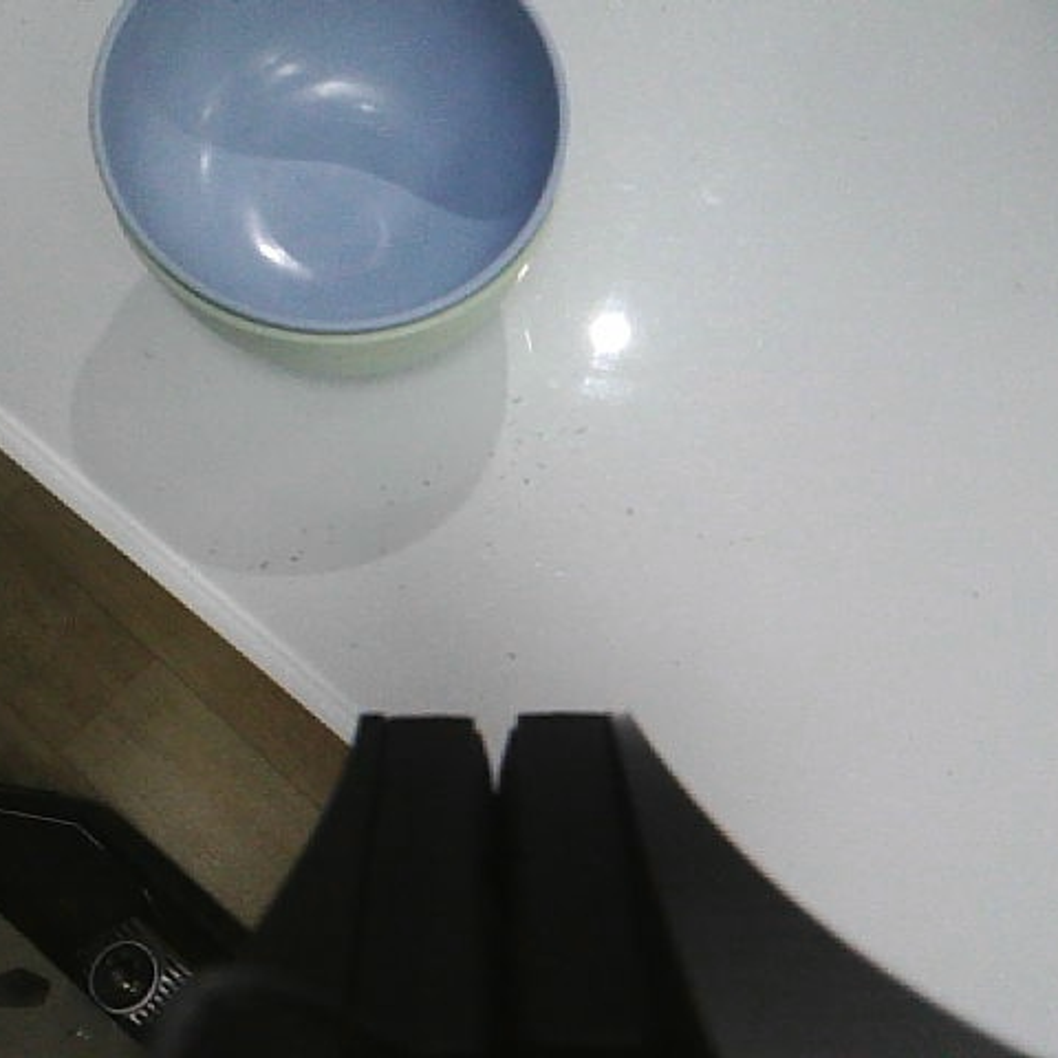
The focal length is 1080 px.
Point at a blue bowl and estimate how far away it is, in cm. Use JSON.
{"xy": [329, 166], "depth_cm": 36.8}
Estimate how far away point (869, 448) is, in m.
0.361
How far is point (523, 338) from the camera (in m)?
0.371
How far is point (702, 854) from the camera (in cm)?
8.8
